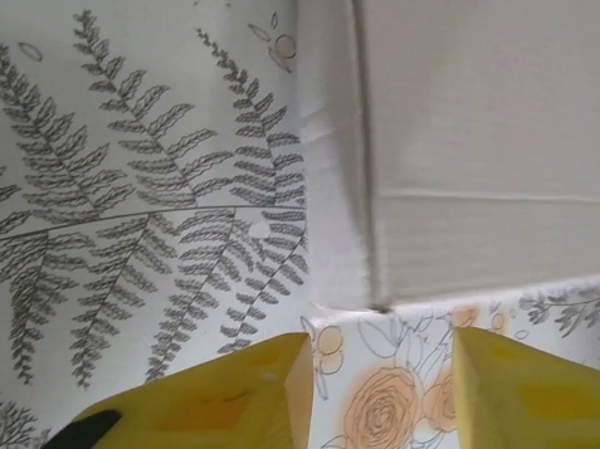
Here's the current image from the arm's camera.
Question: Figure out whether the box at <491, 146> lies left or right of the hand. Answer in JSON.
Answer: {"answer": "right"}

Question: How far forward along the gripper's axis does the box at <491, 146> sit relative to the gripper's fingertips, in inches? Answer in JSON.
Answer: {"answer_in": 2.6}

